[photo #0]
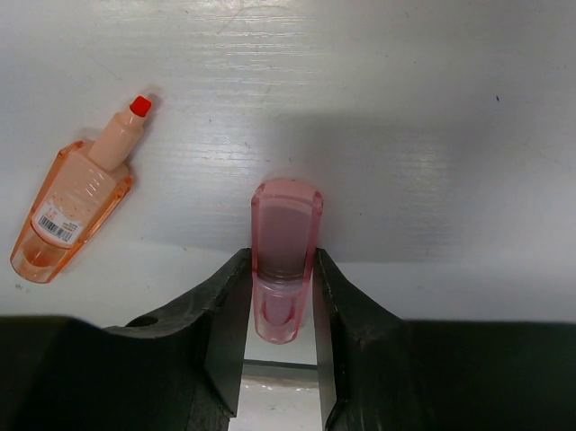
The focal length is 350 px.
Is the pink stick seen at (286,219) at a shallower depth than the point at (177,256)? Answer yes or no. yes
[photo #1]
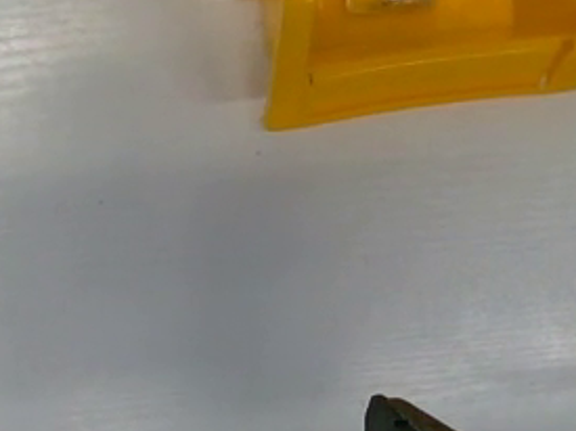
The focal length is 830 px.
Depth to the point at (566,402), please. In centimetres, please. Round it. 38
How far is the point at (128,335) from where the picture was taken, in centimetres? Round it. 33
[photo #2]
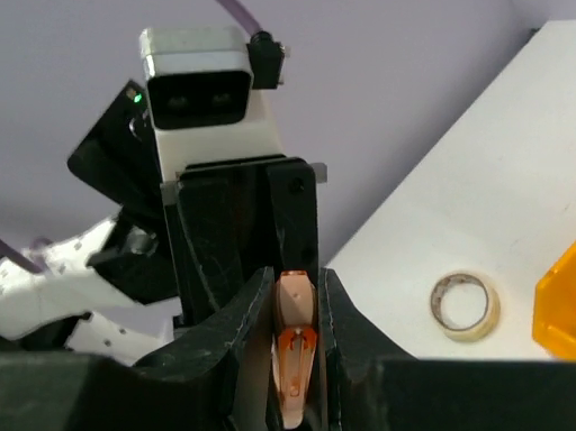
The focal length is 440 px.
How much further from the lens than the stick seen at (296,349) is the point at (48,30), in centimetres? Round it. 48
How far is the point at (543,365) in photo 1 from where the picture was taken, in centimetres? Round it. 38
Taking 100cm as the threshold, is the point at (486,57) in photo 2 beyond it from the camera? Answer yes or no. no
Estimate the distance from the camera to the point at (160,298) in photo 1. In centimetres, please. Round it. 33
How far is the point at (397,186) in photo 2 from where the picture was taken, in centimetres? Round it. 85
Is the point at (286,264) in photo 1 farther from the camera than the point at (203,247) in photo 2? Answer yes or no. yes
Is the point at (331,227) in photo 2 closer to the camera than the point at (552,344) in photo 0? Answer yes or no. no
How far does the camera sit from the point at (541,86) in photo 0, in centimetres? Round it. 11
